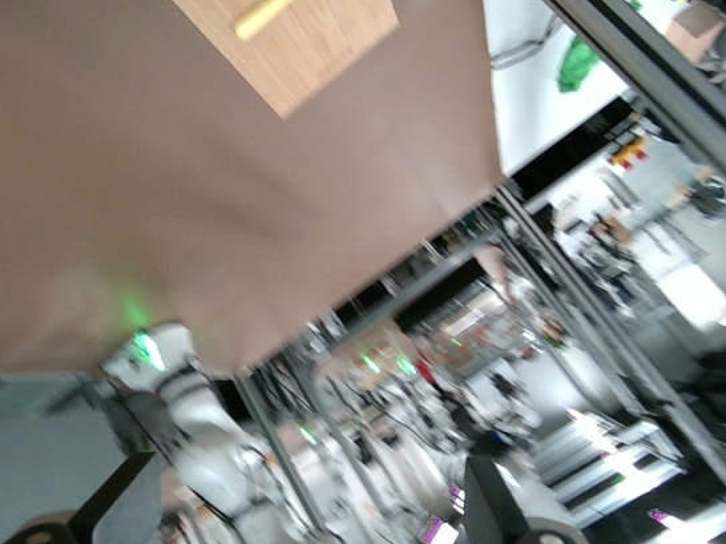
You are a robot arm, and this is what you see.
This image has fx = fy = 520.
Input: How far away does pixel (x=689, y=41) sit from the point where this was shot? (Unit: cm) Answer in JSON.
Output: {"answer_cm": 149.1}
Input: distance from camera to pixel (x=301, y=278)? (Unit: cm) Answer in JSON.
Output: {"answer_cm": 151.3}
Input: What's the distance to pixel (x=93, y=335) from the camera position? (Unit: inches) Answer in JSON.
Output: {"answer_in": 43.6}
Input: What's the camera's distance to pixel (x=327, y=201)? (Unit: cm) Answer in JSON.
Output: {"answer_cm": 121.0}
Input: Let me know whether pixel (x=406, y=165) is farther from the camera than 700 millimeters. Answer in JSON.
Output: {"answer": true}
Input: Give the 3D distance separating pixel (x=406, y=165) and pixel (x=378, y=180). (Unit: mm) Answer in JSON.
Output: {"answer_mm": 85}
